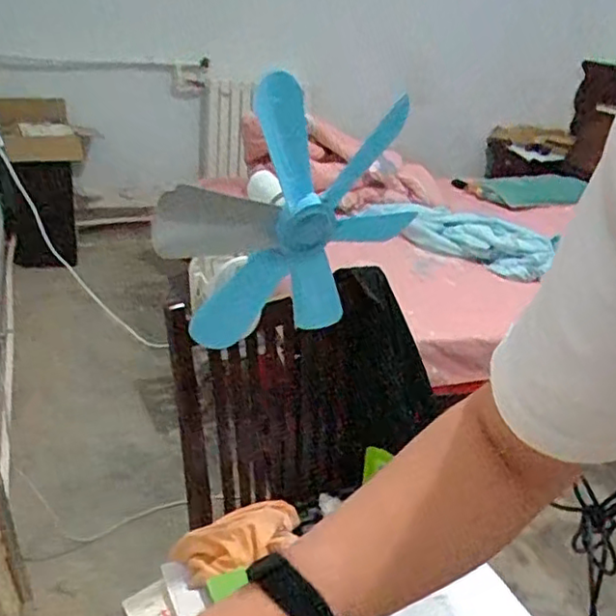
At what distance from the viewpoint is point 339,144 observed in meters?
2.790

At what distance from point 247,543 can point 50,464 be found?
1.033 meters

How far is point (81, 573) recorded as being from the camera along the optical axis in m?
1.554

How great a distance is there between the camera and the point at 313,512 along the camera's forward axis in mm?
1246

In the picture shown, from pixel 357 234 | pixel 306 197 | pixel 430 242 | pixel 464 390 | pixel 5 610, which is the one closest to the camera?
pixel 306 197

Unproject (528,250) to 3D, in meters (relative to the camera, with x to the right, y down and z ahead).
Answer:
(0.783, -0.204, 2.297)

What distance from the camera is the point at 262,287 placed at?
2.806ft

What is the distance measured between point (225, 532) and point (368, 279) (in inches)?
19.66

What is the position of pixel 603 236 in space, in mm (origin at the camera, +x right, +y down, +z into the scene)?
(143, -35, 314)

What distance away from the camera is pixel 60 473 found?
6.309 feet

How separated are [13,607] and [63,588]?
0.469 ft

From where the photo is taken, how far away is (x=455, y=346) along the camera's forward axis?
1810mm

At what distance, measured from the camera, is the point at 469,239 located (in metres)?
2.479

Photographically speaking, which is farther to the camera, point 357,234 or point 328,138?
point 328,138

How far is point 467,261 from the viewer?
94.13 inches

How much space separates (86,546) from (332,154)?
1.847 metres

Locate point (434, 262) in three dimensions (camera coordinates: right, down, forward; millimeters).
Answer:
(468, -170, 2404)

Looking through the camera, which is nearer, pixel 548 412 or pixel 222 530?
pixel 548 412

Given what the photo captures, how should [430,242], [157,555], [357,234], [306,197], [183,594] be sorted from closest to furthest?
[306,197] < [357,234] < [183,594] < [157,555] < [430,242]

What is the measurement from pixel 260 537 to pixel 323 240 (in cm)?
55.5

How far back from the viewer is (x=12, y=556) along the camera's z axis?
1.363 metres

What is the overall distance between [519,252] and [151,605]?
1.743 metres

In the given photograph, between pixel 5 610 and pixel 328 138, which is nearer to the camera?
pixel 5 610
